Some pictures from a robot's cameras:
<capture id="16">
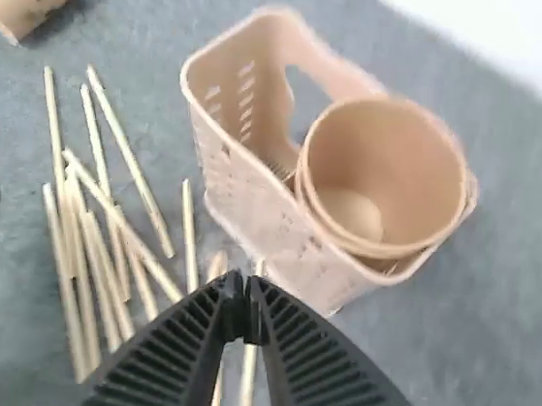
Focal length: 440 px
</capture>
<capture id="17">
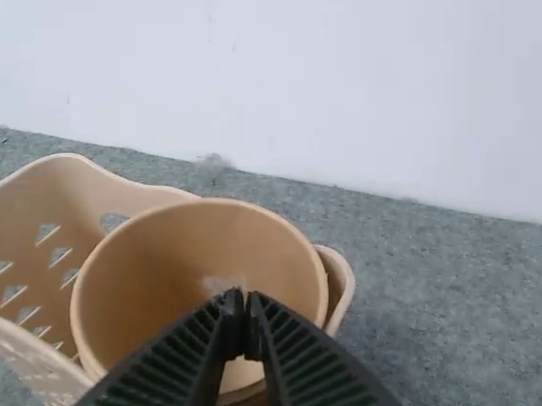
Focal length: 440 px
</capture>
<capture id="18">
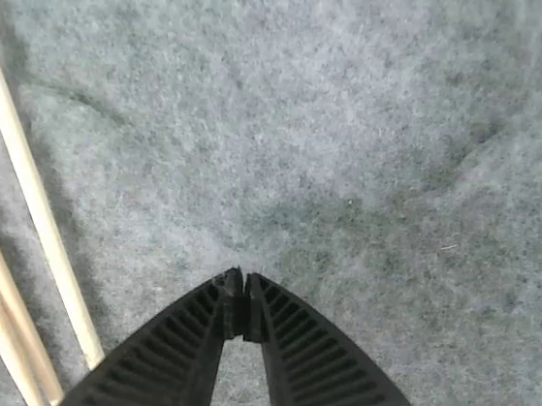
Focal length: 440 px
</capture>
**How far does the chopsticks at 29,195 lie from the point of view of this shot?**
That's 135 millimetres.

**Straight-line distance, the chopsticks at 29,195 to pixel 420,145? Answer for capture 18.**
roughly 125 millimetres

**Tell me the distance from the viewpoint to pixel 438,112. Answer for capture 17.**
About 411 millimetres from the camera.

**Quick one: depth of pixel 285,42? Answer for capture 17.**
413 millimetres, roughly.

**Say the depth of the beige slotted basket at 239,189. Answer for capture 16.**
Somewhere near 254 millimetres.

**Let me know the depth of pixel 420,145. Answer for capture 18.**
Depth: 145 millimetres.

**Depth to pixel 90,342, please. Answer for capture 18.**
139 millimetres from the camera.

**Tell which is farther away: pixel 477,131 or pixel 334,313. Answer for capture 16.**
Pixel 477,131 is further.

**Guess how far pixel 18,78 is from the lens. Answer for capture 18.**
Pixel 18,78 sits about 136 millimetres away.

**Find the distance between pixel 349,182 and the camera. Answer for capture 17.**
Around 489 millimetres.

